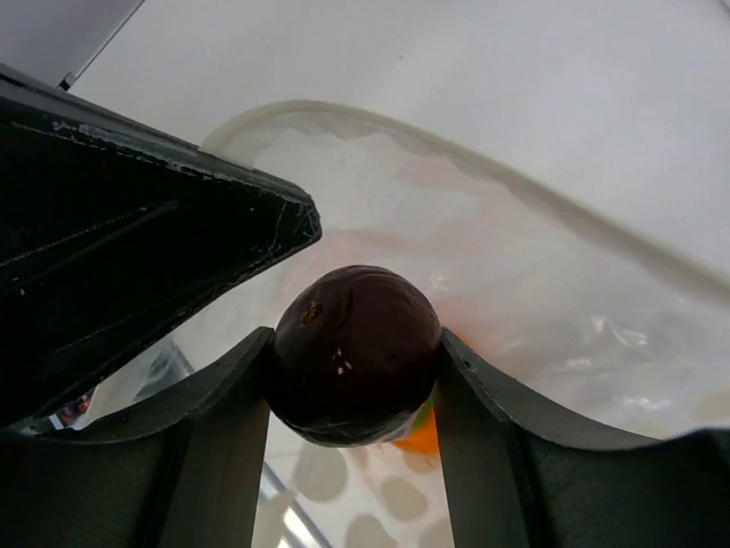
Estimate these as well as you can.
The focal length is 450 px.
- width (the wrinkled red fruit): 46 millimeters.
